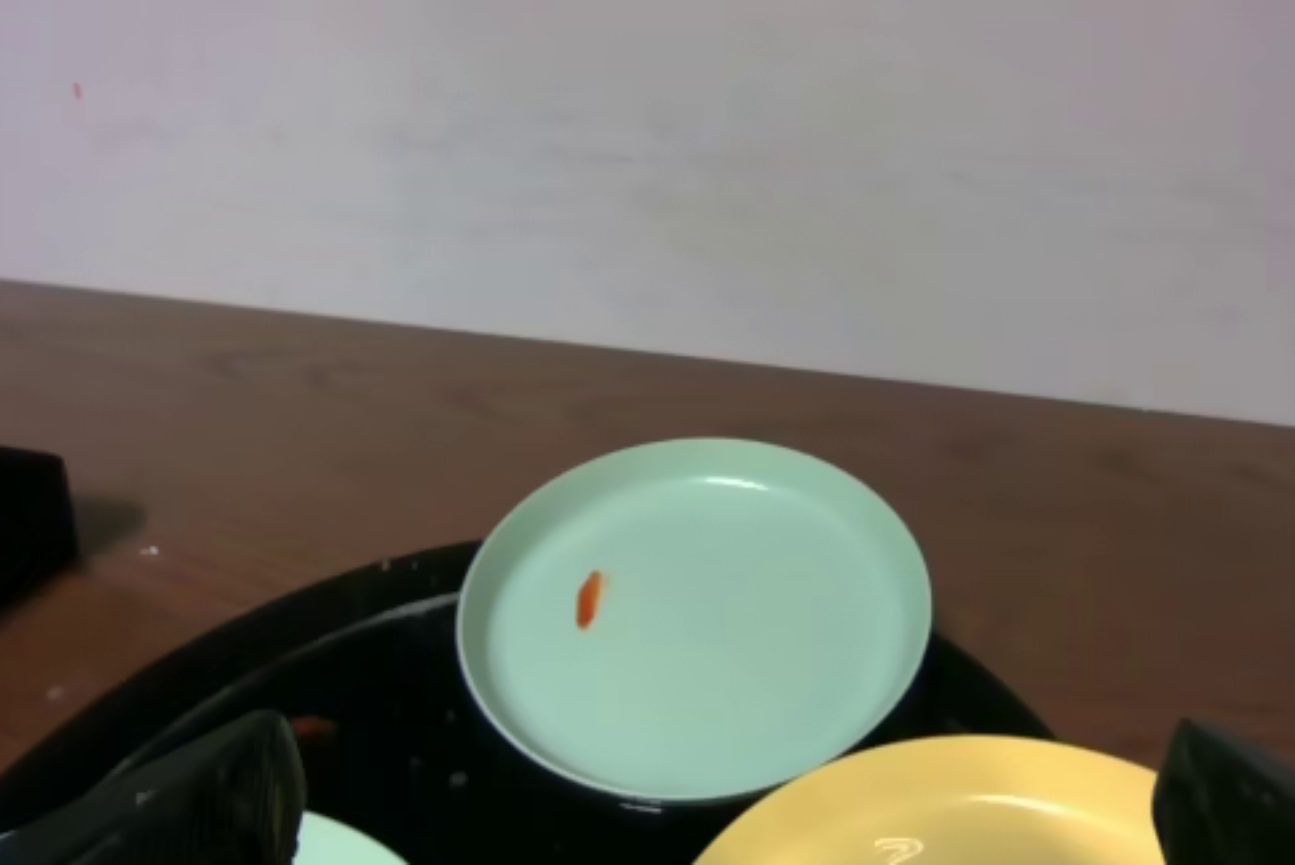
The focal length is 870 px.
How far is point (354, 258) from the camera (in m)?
0.66
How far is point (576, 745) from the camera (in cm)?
30.7
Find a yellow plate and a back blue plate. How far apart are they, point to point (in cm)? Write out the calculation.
Yellow plate: pixel (993, 855), depth: about 26.4 cm
Back blue plate: pixel (691, 619), depth: about 35.8 cm
Offset across the image: about 11.1 cm
Depth offset = 35.8 - 26.4 = 9.4 cm
Distance = sqrt(offset across the image^2 + depth offset^2) = sqrt(11.1^2 + 9.4^2) = 14.5 cm
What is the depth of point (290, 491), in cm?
47.1
